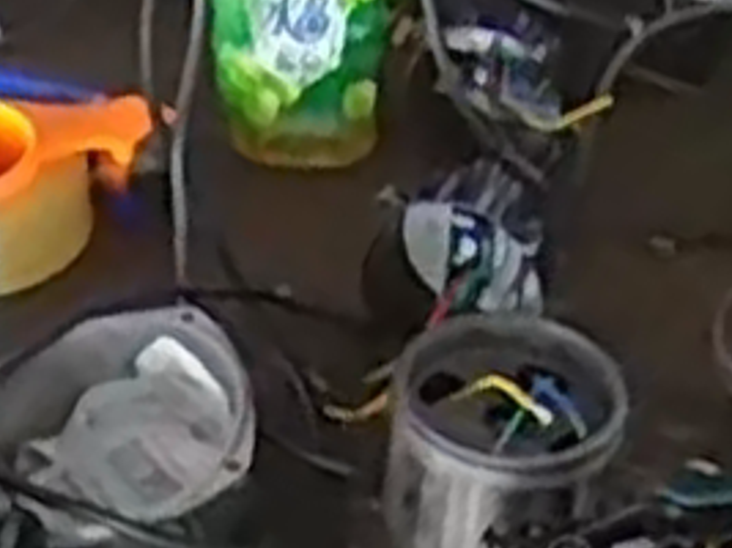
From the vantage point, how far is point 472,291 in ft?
3.316

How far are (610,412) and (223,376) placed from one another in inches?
9.87

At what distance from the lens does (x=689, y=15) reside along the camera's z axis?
109.4 centimetres

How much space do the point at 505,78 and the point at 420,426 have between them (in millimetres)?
405

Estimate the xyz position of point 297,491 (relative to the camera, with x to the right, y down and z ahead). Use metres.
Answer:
(-0.033, 0.104, 0.933)

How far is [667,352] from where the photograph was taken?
105.0 cm

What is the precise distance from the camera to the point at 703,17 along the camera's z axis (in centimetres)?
107.0

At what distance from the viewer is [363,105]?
1.110m

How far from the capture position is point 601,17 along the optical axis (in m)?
1.091

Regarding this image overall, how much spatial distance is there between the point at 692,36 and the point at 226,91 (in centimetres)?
26.2

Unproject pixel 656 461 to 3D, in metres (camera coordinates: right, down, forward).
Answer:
(0.146, 0.094, 0.972)

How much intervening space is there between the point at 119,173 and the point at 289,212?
9.4 centimetres

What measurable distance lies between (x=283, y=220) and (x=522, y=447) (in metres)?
0.344

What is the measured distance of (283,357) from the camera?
38.65 inches

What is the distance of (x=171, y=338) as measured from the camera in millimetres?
925

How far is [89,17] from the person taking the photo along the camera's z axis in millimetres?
1273

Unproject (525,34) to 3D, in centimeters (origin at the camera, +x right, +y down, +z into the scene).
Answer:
(9.1, -13.8, 111.9)
